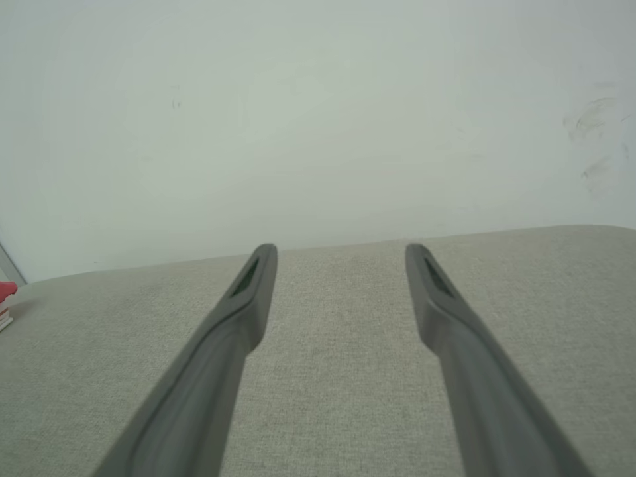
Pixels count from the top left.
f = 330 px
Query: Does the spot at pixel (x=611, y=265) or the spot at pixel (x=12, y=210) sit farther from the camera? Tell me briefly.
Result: The spot at pixel (x=12, y=210) sits farther back.
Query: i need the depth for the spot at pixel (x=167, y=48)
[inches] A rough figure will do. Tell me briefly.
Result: Close to 23 inches.
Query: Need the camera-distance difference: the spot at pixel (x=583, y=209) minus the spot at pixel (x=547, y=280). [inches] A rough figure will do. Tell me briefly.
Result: Estimated 10 inches.
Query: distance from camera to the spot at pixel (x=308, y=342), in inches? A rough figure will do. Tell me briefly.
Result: Around 12 inches.
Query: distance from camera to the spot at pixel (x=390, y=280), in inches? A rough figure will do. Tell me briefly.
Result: The depth is 15 inches.
